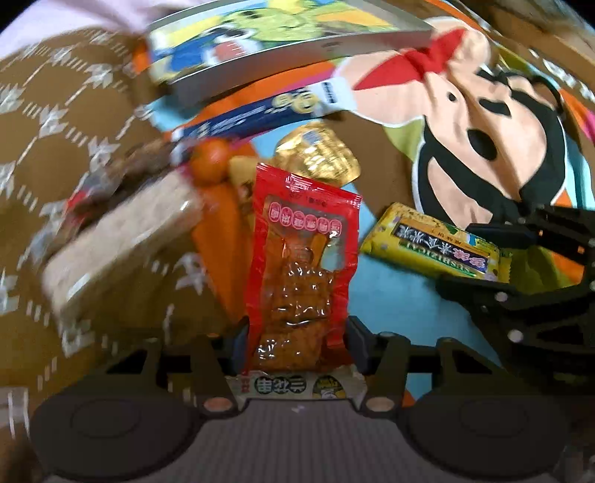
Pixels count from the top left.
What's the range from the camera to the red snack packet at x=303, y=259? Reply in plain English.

The red snack packet at x=303, y=259 lies at roughly 14.6 centimetres from the camera.

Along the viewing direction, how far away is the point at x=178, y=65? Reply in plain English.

The scene depth at the point at x=178, y=65 is 23.3 centimetres.

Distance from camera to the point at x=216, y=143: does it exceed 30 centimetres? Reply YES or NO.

NO

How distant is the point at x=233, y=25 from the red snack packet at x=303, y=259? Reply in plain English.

The red snack packet at x=303, y=259 and the point at x=233, y=25 sit about 38.3 centimetres from each other.

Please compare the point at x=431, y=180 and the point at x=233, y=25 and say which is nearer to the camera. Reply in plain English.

Of the two, the point at x=431, y=180 and the point at x=233, y=25, the one nearest the camera is the point at x=431, y=180.

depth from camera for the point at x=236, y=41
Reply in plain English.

The distance between the camera and the point at x=236, y=41 comes out to 24.2 centimetres.

